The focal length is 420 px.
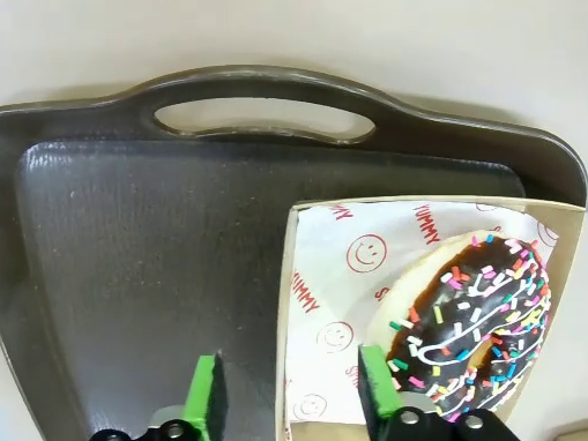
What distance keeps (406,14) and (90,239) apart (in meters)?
0.18

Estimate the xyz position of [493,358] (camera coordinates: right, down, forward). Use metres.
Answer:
(0.089, 0.060, 0.164)

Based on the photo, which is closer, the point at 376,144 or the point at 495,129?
the point at 495,129

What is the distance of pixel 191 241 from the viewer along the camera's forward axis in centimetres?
19.2

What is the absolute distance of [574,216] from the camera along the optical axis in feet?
0.52

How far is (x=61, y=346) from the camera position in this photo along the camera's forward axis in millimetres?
212

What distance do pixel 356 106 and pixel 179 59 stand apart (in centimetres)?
7.8

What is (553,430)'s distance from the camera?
0.26 m

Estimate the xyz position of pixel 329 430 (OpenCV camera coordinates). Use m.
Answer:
(0.019, 0.110, 0.201)

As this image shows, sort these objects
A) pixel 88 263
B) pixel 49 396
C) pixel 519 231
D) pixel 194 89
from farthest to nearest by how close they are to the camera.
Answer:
1. pixel 49 396
2. pixel 88 263
3. pixel 519 231
4. pixel 194 89

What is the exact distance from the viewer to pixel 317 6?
0.16 meters

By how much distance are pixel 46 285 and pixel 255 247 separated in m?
0.12

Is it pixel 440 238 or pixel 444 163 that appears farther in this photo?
pixel 444 163

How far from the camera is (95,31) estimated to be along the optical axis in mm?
159

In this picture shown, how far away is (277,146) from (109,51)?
0.286ft

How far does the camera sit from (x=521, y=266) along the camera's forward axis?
0.15m

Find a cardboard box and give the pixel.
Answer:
[309,304]

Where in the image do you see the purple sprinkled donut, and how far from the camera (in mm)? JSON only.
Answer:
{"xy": [476, 326], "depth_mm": 153}

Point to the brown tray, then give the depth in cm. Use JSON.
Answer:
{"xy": [113, 246], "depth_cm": 19.2}

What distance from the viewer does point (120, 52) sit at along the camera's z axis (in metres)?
0.16
